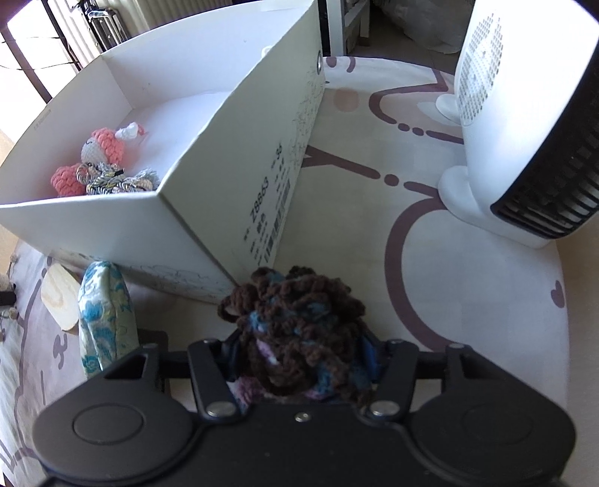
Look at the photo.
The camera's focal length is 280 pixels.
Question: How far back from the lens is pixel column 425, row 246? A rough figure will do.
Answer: It's about 18 centimeters away.

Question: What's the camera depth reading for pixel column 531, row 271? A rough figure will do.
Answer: I'd say 17 centimeters.

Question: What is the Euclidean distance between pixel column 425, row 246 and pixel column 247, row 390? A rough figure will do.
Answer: That's roughly 15 centimeters.

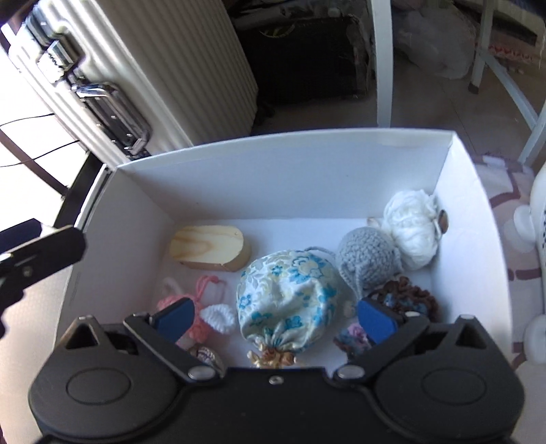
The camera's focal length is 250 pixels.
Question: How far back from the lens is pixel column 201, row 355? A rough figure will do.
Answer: It's about 20 centimeters away.

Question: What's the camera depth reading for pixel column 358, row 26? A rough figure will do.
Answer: I'd say 40 centimeters.

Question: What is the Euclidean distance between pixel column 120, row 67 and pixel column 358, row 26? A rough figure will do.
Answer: That's roughly 49 centimeters.

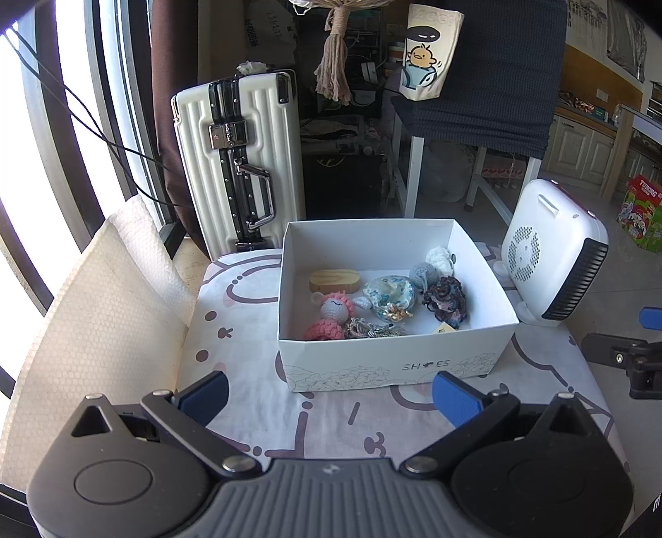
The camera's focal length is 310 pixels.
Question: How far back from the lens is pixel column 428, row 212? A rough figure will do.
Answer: It's about 110 centimeters away.

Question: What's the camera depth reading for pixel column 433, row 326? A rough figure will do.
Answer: I'd say 49 centimeters.

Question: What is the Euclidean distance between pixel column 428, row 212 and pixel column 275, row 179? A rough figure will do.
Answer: That's roughly 73 centimeters.

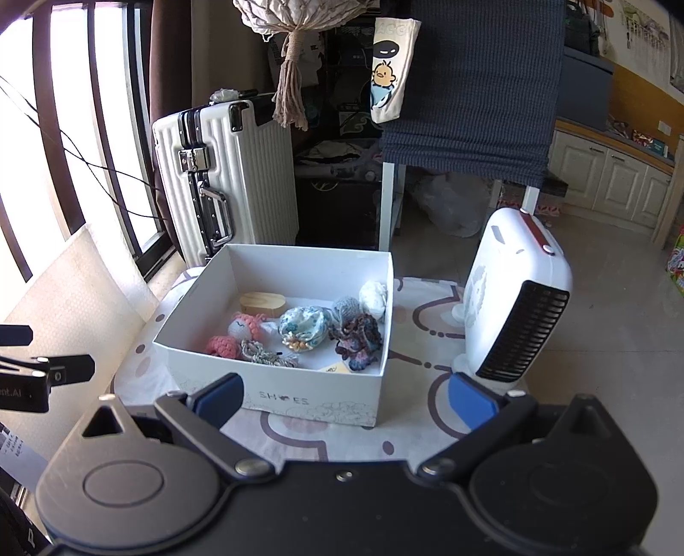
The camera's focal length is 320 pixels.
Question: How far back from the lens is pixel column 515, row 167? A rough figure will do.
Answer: It's about 56 centimeters away.

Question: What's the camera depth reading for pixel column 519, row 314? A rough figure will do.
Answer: I'd say 35 centimeters.

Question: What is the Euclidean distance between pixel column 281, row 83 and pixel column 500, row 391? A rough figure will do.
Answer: That's roughly 67 centimeters.

